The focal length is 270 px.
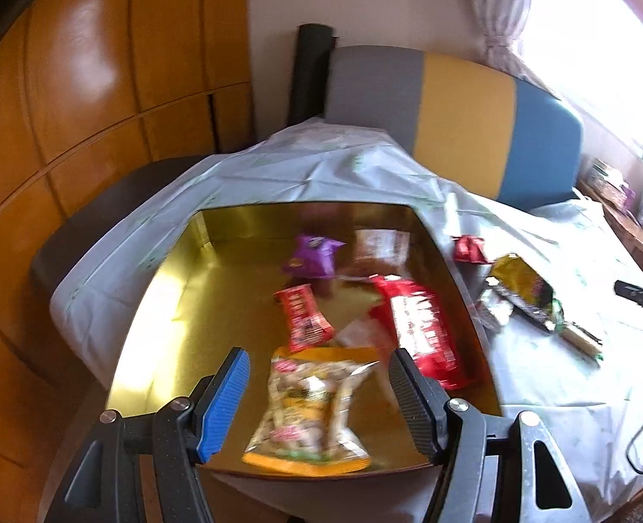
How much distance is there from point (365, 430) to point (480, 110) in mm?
1083

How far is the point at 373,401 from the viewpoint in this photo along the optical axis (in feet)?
0.615

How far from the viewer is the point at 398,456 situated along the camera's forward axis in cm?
15.1

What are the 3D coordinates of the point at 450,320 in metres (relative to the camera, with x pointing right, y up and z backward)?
(0.116, -0.051, -0.212)

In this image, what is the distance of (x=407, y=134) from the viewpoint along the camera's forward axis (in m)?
0.904

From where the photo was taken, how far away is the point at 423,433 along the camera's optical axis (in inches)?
2.61

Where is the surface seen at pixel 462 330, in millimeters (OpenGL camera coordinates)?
(118, -56, -194)

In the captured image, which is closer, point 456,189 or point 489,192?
point 456,189

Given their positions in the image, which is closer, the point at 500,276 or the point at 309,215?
the point at 500,276

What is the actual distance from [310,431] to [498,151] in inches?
43.19

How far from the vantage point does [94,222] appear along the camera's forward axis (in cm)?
43.4

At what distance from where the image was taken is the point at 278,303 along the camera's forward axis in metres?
0.263

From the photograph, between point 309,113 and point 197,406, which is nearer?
point 197,406

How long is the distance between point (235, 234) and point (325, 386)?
235mm

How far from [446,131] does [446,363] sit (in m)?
0.963

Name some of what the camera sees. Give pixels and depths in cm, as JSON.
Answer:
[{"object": "brown pack", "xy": [378, 247], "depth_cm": 28.1}, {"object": "purple pack", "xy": [311, 260], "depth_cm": 27.3}, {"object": "nut bag", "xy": [311, 406], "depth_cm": 16.0}, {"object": "small red pack", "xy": [302, 318], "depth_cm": 22.4}, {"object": "gold-lined box", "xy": [186, 307], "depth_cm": 25.6}, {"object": "large red pack", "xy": [419, 324], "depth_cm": 19.7}]

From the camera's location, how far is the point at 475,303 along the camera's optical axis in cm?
24.3

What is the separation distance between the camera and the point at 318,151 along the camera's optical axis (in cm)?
61.6
